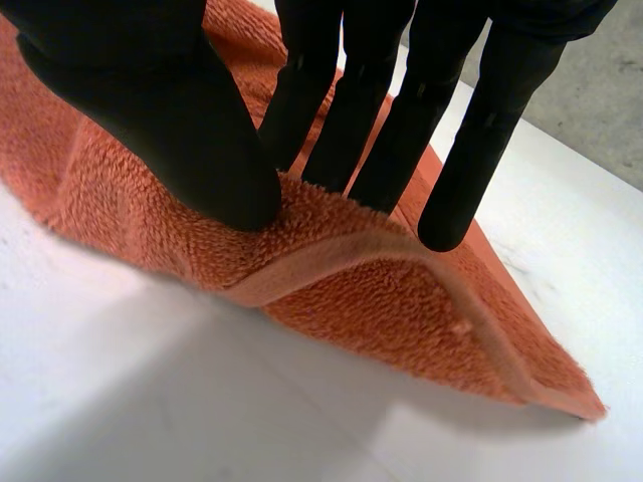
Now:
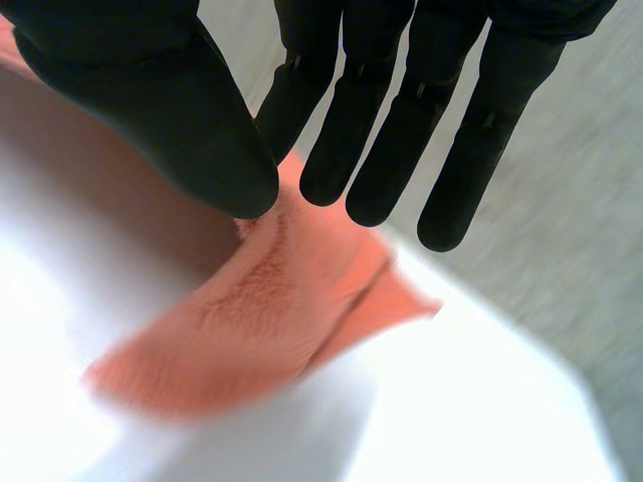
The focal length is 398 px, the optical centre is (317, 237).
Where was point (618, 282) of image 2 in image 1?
out of view
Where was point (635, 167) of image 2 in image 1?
out of view
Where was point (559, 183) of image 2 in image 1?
out of view
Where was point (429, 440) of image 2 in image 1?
[607, 285]
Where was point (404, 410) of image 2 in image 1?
[576, 257]
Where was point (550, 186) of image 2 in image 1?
out of view
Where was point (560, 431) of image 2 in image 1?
out of view
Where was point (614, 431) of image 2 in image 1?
out of view
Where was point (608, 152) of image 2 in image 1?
out of view
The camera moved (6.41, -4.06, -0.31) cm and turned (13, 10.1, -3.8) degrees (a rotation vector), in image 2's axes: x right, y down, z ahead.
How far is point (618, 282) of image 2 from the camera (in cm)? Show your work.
In image 1: out of view, so can't triangulate
Depth ≈ 48.6 cm
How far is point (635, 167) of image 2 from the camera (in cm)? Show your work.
In image 1: out of view, so can't triangulate
Depth ≈ 44.5 cm
